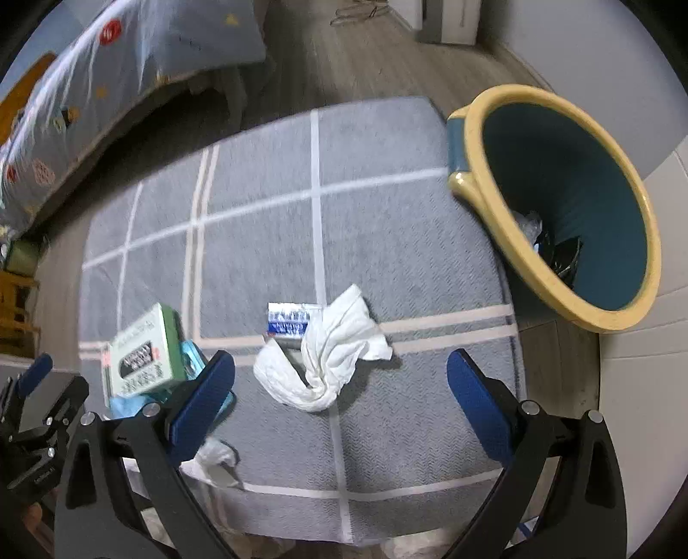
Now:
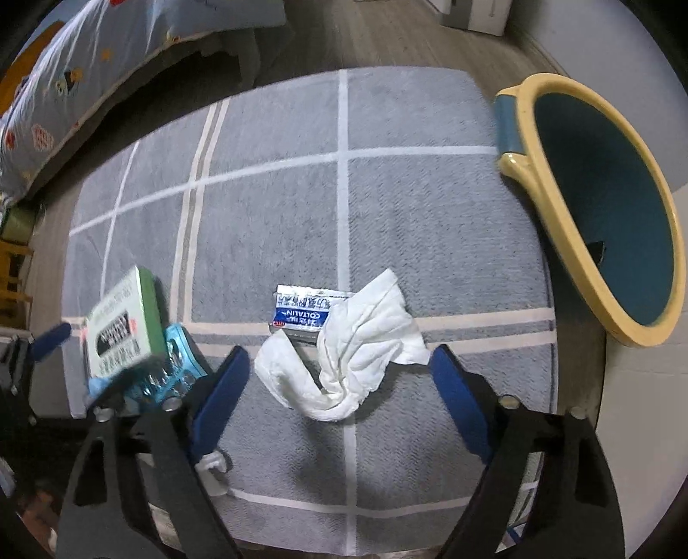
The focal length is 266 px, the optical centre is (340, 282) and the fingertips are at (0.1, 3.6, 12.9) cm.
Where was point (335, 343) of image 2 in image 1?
[314, 346]
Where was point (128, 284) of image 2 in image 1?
[152, 318]
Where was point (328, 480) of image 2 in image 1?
[320, 467]
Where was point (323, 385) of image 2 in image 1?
[308, 382]
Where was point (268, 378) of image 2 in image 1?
[265, 380]
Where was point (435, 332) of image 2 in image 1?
[399, 334]
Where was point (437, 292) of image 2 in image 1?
[399, 300]
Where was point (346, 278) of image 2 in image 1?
[323, 295]
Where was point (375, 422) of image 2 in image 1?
[355, 413]
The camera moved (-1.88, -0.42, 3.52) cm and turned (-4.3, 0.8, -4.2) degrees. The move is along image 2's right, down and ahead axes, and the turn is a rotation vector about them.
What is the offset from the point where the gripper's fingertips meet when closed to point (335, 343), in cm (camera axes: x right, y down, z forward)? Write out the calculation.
Match in image 1: (314, 346)
Lens distortion: small
Corrected for the turn = (314, 346) rotated by (4.3, -0.8, 4.2) degrees = (307, 323)
Parallax in x = 307 − 335 = -28 px
Pixels from centre = 307 − 340 = -33 px
Depth = (focal length × move right − pixels from centre × move ahead) ÷ parallax = (266 × (-1.88) − (-33) × 3.52) ÷ (-28) = (-500.08 − (-116.16)) ÷ (-28) = -383.92 ÷ (-28) = 13.7 cm
Right of the camera = (x − centre x) × depth ÷ focal length = (335 − 340) × 13.7 ÷ 266 = -0.3 cm
Down from the camera = (y − centre y) × depth ÷ focal length = (343 − 282) × 13.7 ÷ 266 = 3.1 cm
From the fingertips = (right, down, depth) − fingertips = (-0.3, 3.1, 13.7) − (0.1, 3.6, 12.9) = (-0.4, -0.5, 0.8) cm
Between the fingers? maybe
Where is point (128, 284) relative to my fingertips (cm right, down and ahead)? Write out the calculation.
Match in image 1: (152, 318)
Lens distortion: too large to triangulate
Depth ≈ 15.6 cm
Right of the camera ≈ -16.2 cm
Down from the camera ≈ 0.2 cm
From the fingertips = (right, down, depth) − fingertips = (-16.2, 0.2, 15.6) − (0.1, 3.6, 12.9) = (-16.3, -3.4, 2.7) cm
Between the fingers? no
